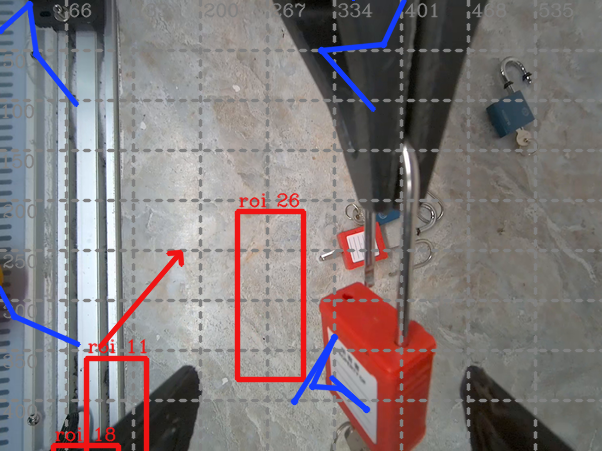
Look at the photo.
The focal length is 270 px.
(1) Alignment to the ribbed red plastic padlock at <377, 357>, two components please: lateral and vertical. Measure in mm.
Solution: right 16 and up 23
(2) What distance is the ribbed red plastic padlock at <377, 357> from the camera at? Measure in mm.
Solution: 76
